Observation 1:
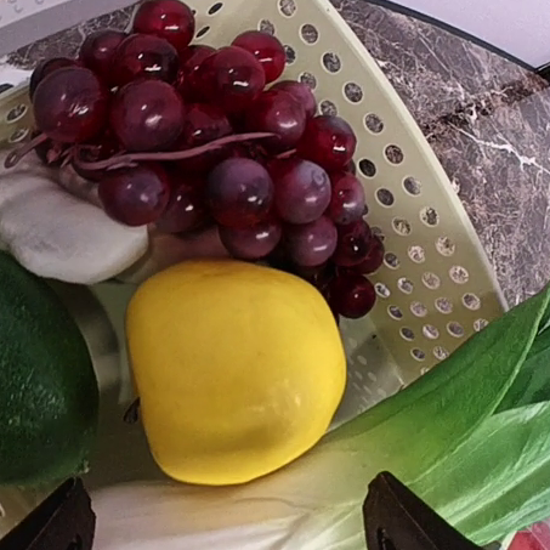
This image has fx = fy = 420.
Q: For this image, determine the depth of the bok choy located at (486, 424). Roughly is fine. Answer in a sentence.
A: Looking through the camera, the bok choy located at (486, 424) is about 103 millimeters away.
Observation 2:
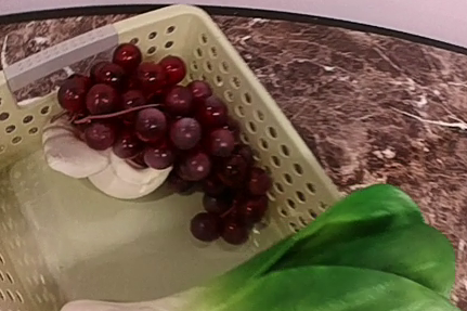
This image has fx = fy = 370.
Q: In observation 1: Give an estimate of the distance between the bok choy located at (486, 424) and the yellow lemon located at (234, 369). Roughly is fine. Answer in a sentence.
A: distance from the bok choy located at (486, 424) to the yellow lemon located at (234, 369) is roughly 79 millimeters
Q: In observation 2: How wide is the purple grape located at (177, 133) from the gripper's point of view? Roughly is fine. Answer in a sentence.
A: The purple grape located at (177, 133) is roughly 19 millimeters across.
